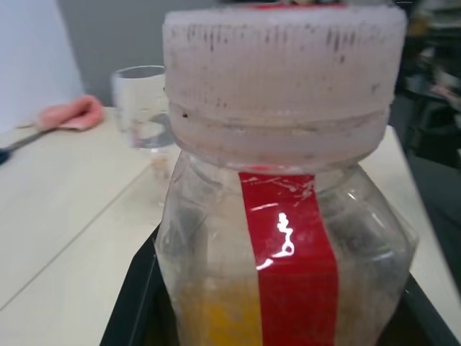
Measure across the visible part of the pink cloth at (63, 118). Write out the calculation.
Physical size ≈ 13.3 cm
Opposite edges: (39, 127), (102, 106)
Apparent size = sqrt((102 - 39)^2 + (127 - 106)^2) = 66 px
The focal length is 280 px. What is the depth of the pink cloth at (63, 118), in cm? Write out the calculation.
Depth = focal length * physical size / apparent size = 280 * 13.3 / 66 = 56.4 cm
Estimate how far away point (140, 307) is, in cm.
5.8
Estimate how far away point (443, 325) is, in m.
0.063
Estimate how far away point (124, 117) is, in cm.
28.8
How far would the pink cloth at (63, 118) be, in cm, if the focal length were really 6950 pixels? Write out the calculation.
Depth = focal length * physical size / apparent size = 6950 * 13.3 / 66 = 1400.5 cm
